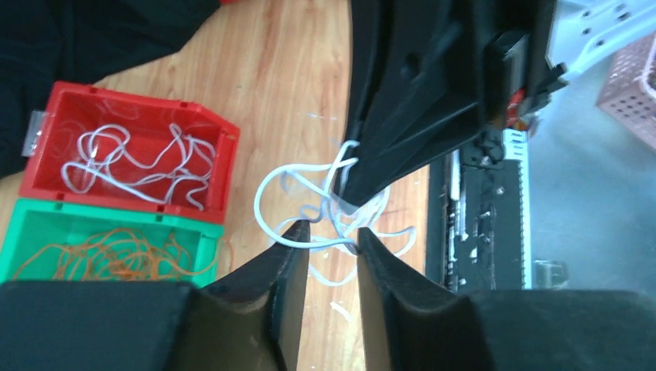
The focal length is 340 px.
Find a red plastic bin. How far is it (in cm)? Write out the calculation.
Pixel: (85, 107)
Edges: (122, 208), (140, 96)
Size in the image = sqrt((140 - 122)**2 + (208 - 96)**2) = 113 px
Physical size ~ 11.8 cm
Depth = focal length * physical size / size in the image = 340 * 11.8 / 113 = 35.5 cm
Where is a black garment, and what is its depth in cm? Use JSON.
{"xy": [71, 40], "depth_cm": 39.0}
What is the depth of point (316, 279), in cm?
42.2
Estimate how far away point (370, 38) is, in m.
0.13
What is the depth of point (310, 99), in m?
0.47
